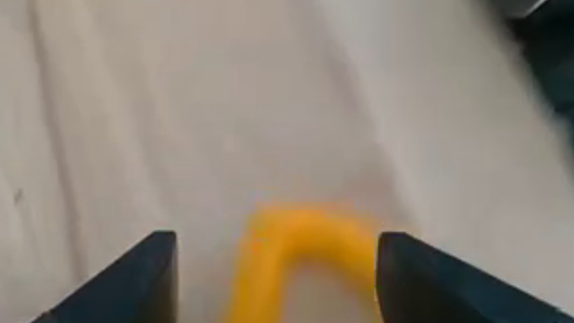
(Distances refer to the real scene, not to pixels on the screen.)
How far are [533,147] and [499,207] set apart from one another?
0.061 ft

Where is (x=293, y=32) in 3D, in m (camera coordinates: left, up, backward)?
(-0.001, 0.030, -0.152)

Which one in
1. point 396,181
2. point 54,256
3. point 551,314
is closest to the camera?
point 551,314

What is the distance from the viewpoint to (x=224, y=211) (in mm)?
131

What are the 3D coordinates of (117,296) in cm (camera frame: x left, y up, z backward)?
(2.1, -1.7, -7.9)

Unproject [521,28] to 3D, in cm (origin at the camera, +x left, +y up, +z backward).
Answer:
(-5.6, 3.2, -15.9)

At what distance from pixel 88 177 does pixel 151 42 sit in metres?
0.035

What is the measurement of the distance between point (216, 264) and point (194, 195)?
0.015m

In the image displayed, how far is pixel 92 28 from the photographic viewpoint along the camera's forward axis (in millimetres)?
140

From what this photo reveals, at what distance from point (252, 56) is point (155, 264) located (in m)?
0.069

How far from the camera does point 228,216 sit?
0.131m

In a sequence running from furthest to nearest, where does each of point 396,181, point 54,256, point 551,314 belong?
point 396,181 > point 54,256 > point 551,314

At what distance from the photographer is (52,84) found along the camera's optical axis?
0.133m

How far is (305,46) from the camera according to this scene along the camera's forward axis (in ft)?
0.495

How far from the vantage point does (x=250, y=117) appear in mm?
140

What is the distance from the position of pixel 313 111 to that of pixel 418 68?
0.030m

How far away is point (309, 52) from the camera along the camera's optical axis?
0.494 ft

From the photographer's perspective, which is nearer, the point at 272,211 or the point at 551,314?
the point at 551,314

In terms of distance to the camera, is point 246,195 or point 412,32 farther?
point 412,32

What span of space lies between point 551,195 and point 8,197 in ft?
0.383

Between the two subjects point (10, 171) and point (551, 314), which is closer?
point (551, 314)

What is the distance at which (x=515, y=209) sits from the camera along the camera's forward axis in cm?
14.6

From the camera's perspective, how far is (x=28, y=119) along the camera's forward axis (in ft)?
0.422
